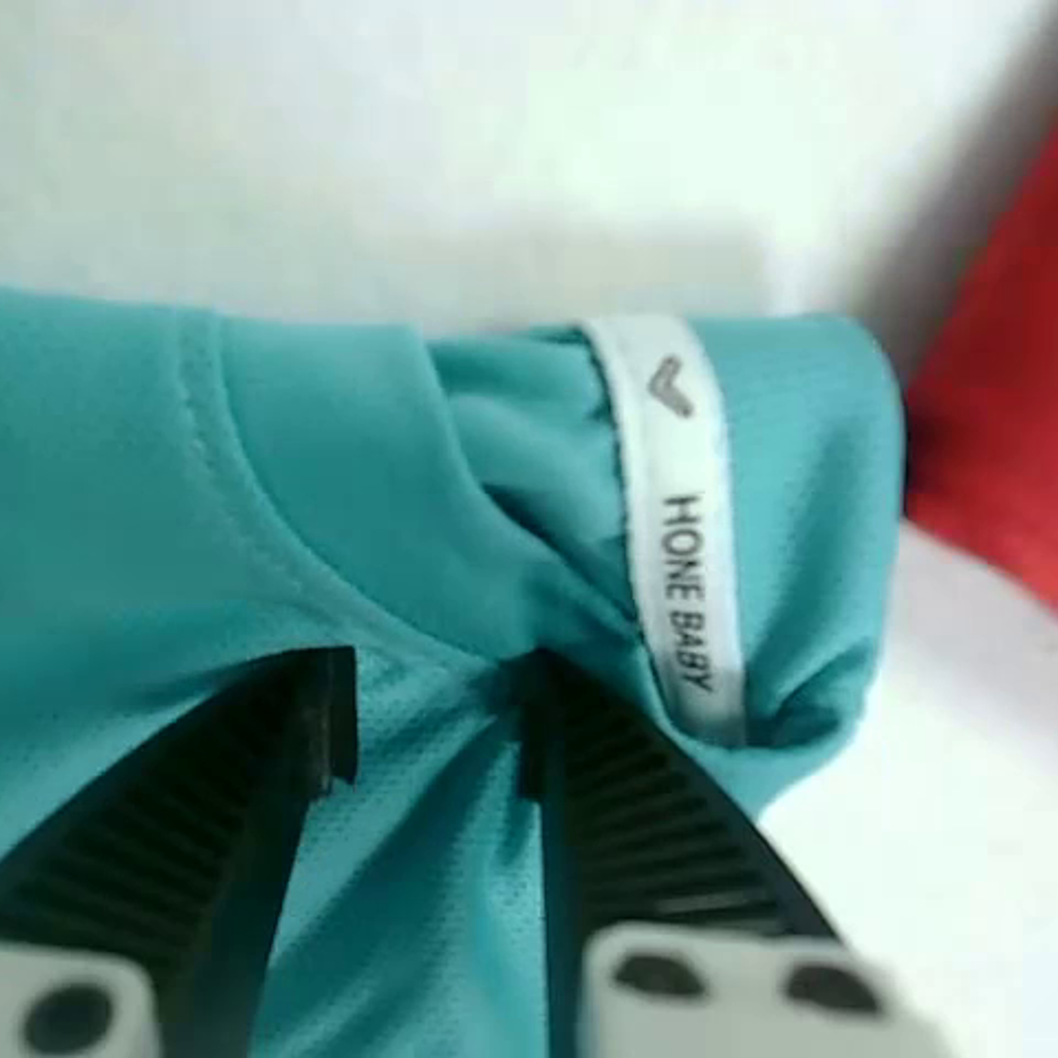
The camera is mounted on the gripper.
### To pick up the white label at [668, 406], how wide is it across in mm? Roughly is fine.
11 millimetres

### How long is the white label at [668, 406]?
A) 49 millimetres
B) 68 millimetres
C) 34 millimetres
D) 25 millimetres
A)

### What's the depth to the teal shirt at [23, 519]?
A) 106 millimetres
B) 52 millimetres
C) 25 millimetres
D) 217 millimetres
A)

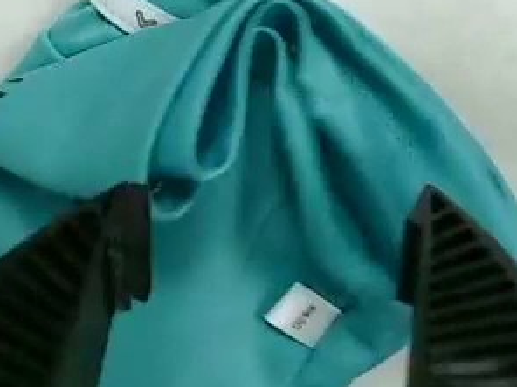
### To pick up the white neck label at [301, 314], how wide is it across?
A) 16 millimetres
B) 27 millimetres
A)

### What's the depth to the white neck label at [301, 314]?
A) 52 millimetres
B) 224 millimetres
C) 108 millimetres
B)

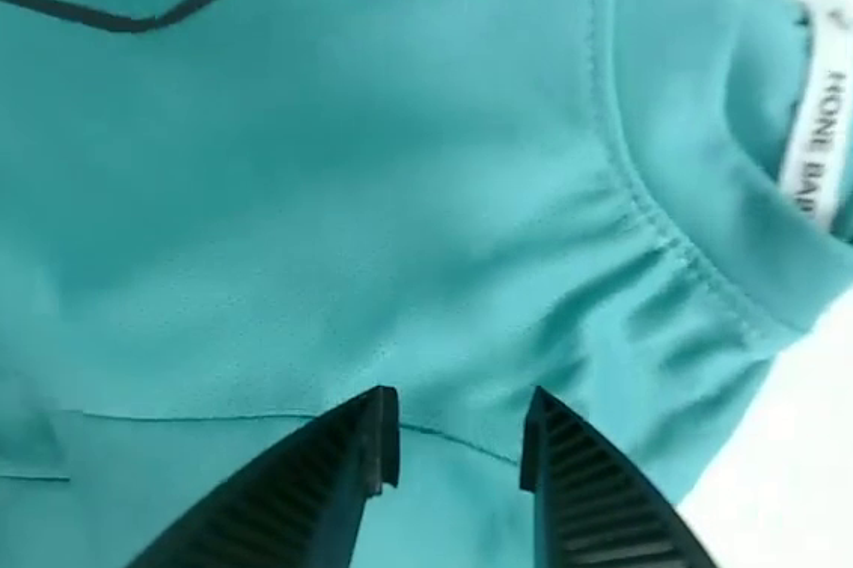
### What's the depth to the white label at [817, 154]?
A) 142 millimetres
B) 225 millimetres
A)

